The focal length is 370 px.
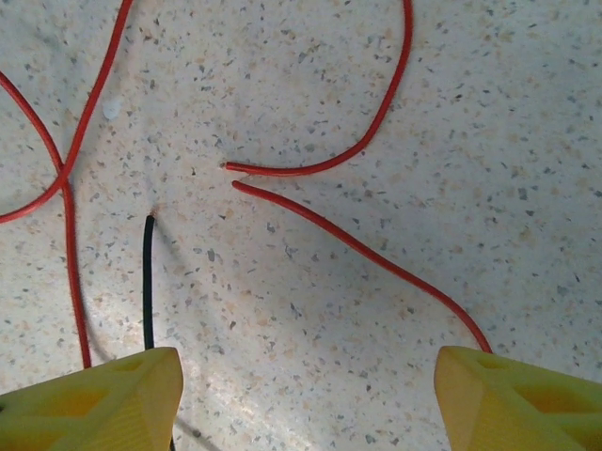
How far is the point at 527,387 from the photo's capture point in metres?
0.071

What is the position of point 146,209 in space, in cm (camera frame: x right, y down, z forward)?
(-6.3, -0.8, 14.9)

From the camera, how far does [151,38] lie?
0.147m

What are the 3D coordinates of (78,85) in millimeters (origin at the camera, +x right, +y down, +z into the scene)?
(-92, -59, 149)

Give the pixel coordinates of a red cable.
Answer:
(357,248)

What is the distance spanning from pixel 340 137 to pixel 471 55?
0.059 m

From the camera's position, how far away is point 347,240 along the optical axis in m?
0.143

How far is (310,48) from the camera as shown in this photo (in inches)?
5.64

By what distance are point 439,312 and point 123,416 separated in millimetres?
115

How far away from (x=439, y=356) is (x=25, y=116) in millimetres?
179

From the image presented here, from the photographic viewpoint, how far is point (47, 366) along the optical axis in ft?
0.500

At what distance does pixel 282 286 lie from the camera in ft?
0.479

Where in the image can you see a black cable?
[147, 283]

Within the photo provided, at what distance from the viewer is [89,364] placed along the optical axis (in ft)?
0.495

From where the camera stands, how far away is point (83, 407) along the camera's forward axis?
73mm
